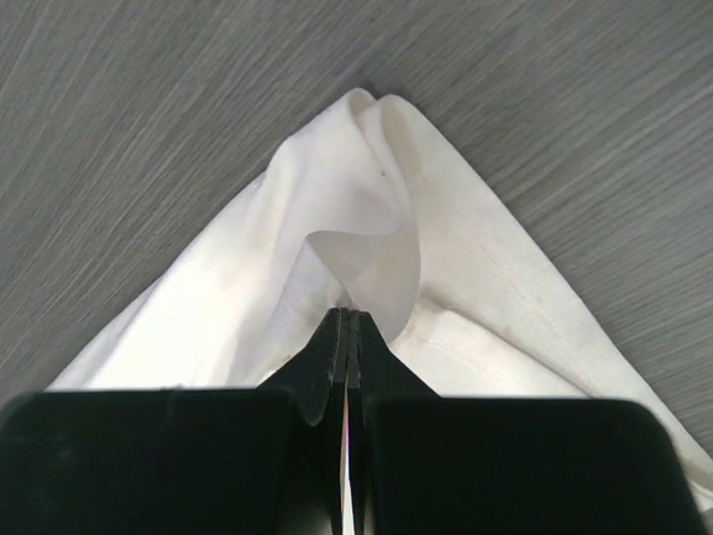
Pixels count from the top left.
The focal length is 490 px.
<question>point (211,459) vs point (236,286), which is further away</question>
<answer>point (236,286)</answer>
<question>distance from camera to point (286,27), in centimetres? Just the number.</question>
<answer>19.9</answer>
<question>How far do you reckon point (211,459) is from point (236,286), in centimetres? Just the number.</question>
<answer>22.2</answer>
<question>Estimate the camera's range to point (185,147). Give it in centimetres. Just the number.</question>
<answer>23.3</answer>
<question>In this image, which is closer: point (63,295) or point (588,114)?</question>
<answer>point (588,114)</answer>
